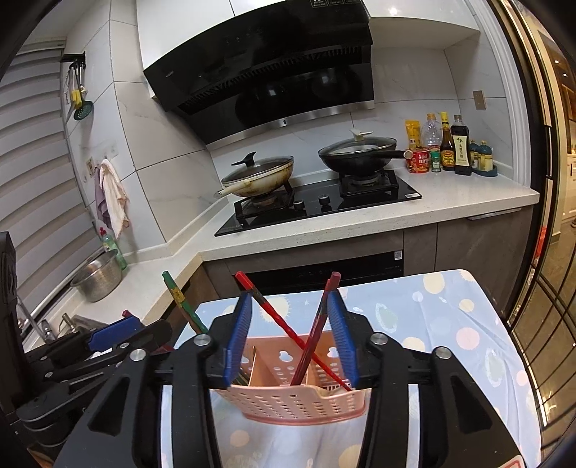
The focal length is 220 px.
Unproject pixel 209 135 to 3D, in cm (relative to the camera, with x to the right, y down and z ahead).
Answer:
(-41.5, -55.1, 100.6)

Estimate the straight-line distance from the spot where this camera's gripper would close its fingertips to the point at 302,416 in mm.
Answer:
209

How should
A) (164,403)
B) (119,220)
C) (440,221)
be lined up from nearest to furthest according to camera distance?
(164,403)
(440,221)
(119,220)

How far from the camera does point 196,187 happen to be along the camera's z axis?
0.993 m

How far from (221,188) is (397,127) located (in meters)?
1.033

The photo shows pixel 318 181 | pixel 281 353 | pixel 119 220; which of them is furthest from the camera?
pixel 318 181

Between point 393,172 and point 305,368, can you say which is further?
point 393,172

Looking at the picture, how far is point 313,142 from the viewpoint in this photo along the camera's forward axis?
1051 mm

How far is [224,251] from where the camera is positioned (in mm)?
717

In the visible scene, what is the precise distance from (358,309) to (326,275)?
315 millimetres

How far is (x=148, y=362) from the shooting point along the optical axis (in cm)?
6.3

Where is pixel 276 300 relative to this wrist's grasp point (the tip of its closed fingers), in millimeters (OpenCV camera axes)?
(-29, 89, 340)

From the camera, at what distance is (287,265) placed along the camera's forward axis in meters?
0.717

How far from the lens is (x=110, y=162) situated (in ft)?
2.039

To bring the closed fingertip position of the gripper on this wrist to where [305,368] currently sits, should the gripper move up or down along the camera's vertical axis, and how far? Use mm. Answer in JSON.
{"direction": "down", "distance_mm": 101}

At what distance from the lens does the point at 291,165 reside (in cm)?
87.1

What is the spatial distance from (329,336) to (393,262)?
1.728 feet

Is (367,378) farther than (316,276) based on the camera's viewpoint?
No

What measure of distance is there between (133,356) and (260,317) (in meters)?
0.408

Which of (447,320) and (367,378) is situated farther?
(447,320)

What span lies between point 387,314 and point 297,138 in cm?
95.8

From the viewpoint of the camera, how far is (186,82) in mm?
653

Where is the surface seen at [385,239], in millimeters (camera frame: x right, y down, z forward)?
(283, -8, 622)

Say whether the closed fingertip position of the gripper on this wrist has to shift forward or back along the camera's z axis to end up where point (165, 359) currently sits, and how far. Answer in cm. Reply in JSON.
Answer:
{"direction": "back", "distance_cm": 5.8}

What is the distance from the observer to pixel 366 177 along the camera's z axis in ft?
2.678

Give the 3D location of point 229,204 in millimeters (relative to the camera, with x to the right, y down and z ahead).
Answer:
(-343, -211, 1221)
